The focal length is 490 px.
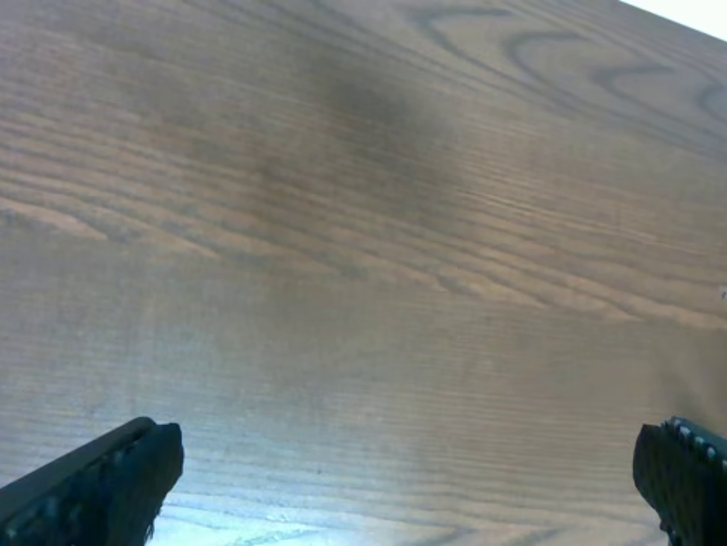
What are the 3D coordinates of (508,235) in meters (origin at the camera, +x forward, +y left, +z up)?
(0.423, -0.128, 0.033)

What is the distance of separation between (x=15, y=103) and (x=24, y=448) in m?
0.227

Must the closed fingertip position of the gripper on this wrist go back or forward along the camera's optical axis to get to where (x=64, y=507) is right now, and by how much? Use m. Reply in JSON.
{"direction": "back", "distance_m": 0.022}

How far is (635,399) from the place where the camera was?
42.1 centimetres

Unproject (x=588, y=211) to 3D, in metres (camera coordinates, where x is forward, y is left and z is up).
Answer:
(0.447, -0.214, 0.058)

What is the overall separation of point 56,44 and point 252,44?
134 millimetres

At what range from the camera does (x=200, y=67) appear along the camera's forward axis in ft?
1.280

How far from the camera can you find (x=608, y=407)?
0.413m

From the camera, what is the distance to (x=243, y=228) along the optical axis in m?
0.374

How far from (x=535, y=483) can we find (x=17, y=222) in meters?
0.421

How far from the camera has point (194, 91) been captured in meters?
0.386

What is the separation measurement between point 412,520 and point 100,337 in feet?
0.830

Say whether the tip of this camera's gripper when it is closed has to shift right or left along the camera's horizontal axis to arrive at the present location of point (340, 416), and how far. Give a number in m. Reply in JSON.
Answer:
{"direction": "left", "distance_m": 0.025}

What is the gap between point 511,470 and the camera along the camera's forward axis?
38.4 cm

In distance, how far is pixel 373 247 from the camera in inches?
15.48

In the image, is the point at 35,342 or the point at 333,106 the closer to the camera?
the point at 35,342

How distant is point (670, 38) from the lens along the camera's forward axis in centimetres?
51.7

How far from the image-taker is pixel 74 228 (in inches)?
13.79

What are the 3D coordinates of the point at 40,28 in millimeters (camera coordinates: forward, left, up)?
(370, 227, 173)

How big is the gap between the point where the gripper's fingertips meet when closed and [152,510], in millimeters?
49

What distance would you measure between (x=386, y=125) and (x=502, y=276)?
6.37 inches

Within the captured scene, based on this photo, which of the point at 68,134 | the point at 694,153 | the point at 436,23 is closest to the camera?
the point at 68,134

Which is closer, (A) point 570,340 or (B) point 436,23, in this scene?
(A) point 570,340

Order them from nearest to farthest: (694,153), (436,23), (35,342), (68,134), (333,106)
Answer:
(35,342) < (68,134) < (333,106) < (436,23) < (694,153)

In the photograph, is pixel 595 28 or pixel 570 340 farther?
pixel 595 28

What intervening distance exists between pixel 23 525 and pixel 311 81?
0.391 meters

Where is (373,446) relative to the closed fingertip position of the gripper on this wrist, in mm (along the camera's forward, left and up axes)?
(270, 1, -95)
